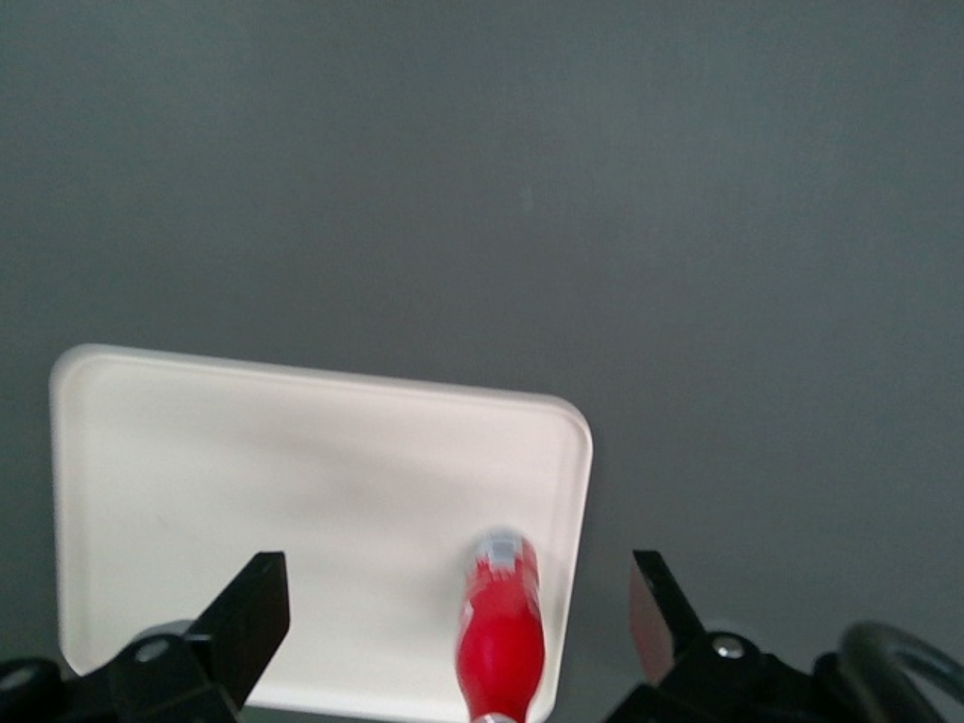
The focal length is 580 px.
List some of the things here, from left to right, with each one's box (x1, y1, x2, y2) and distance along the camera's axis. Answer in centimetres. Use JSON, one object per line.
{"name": "white rectangular tray", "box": [51, 346, 592, 723], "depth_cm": 41.7}
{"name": "red bottle", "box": [456, 530, 545, 723], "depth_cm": 32.0}

